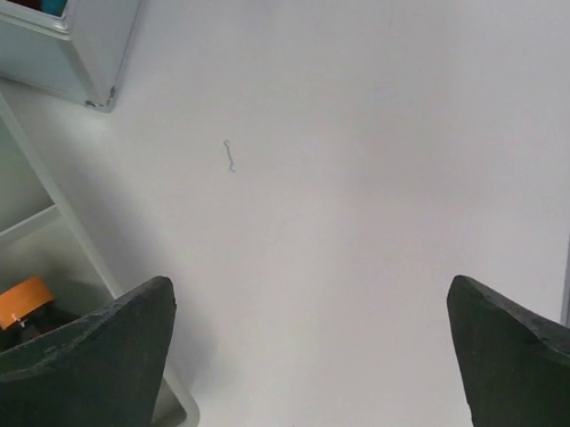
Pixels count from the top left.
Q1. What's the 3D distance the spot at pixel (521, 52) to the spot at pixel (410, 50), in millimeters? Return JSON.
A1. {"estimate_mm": 99}

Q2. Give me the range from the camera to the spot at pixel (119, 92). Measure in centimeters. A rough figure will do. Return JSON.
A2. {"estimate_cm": 32}

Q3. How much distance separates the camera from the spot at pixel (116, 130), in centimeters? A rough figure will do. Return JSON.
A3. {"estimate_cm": 32}

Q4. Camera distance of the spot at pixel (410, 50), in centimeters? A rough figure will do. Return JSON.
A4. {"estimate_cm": 37}

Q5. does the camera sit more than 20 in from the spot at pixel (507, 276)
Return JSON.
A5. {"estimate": false}

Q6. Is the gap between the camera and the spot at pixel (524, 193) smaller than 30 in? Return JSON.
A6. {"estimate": true}

